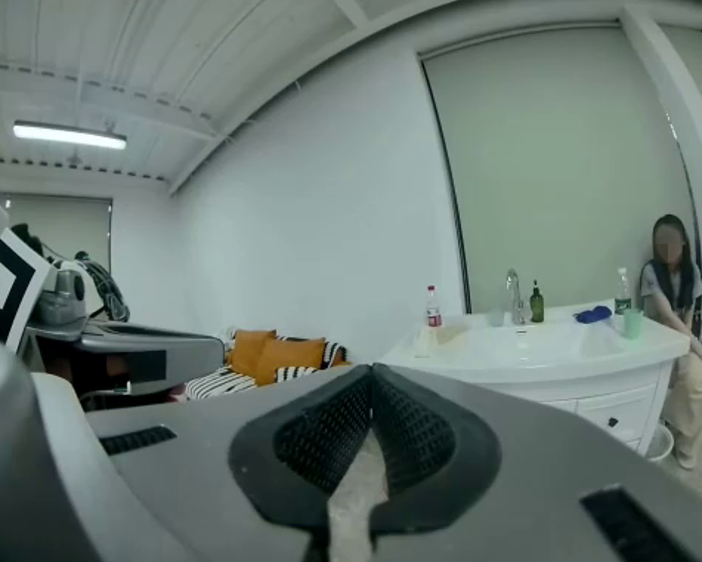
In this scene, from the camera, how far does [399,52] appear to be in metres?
1.073

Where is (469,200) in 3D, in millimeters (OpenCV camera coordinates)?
(710, -474, 1172)

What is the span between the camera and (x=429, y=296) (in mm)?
1099

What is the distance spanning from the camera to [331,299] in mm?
1621

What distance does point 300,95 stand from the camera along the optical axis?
5.281ft

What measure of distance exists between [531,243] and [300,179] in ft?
5.564

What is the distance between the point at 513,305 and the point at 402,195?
85.1 cm

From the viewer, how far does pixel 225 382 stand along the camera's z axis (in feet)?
5.340

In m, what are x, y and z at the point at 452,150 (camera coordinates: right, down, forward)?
(0.641, -0.818, 1.171)

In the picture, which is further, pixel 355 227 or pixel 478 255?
pixel 355 227

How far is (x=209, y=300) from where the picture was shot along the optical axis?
9.461ft

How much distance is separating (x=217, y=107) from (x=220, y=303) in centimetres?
233.4

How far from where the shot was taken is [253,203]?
2075mm

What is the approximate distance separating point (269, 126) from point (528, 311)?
2571mm

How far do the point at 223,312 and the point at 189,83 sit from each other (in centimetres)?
256.9

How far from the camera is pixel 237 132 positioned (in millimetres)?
2227

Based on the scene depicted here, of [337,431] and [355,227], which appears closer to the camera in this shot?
[337,431]

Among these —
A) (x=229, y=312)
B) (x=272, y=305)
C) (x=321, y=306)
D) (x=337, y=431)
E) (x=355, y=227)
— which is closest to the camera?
(x=337, y=431)

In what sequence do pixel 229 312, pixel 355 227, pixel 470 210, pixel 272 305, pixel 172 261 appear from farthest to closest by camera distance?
pixel 172 261 > pixel 229 312 > pixel 272 305 > pixel 355 227 > pixel 470 210

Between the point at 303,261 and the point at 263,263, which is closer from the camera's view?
the point at 303,261

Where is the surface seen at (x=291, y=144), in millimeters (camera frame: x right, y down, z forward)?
(-538, -1180, 1709)

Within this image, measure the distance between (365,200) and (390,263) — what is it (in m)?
0.446

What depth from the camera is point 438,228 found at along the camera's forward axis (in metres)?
1.146
